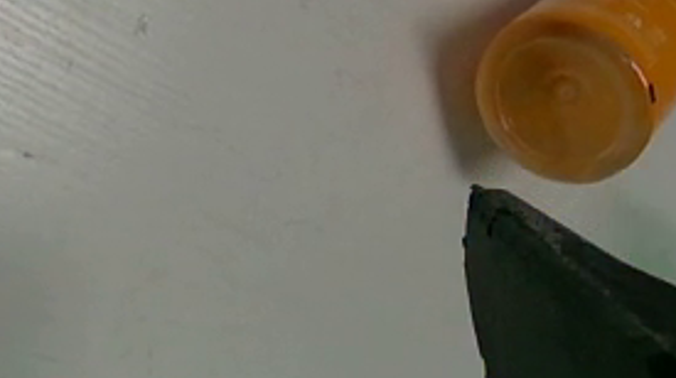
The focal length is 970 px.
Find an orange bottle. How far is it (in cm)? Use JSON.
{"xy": [581, 77], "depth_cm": 33.4}
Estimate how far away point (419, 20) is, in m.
0.36
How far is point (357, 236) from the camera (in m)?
0.34
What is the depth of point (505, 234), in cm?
12.8
